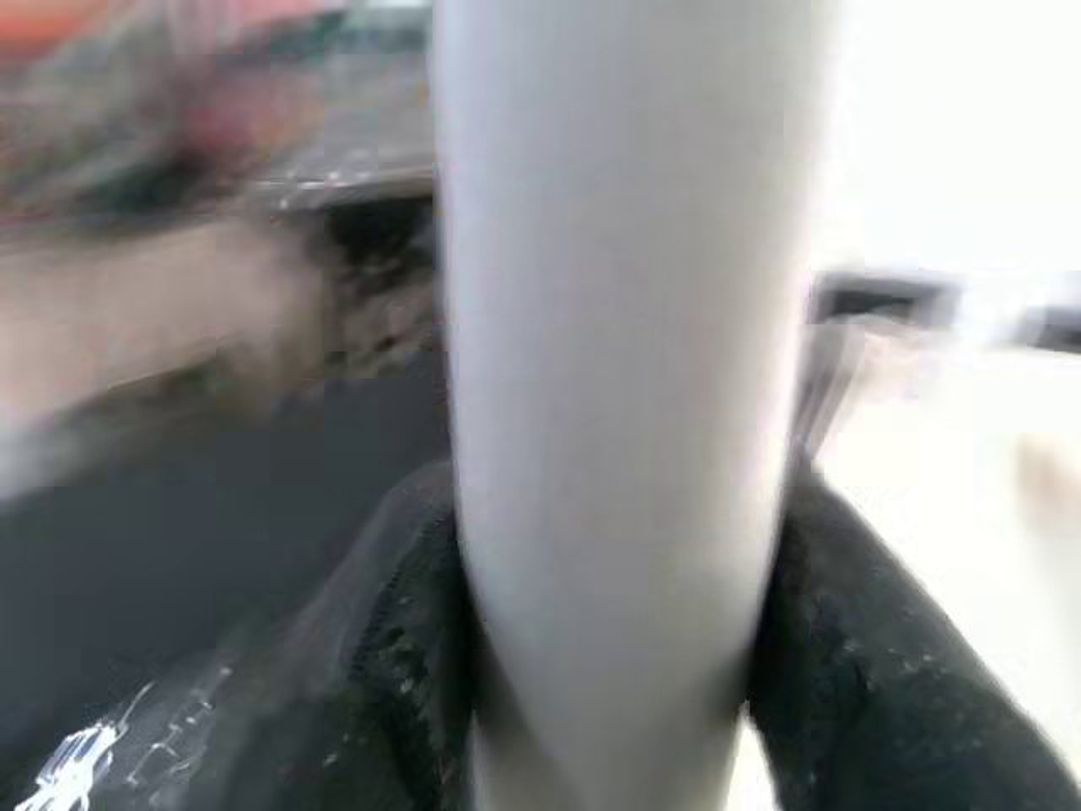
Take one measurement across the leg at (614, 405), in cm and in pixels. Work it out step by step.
True size ≈ 3.2 cm
Edges: (451, 405), (793, 405)
Size in pixels = 793 - 451 = 342 px
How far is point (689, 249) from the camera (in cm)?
5.4
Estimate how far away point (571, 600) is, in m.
0.062
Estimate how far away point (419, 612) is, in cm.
6.3
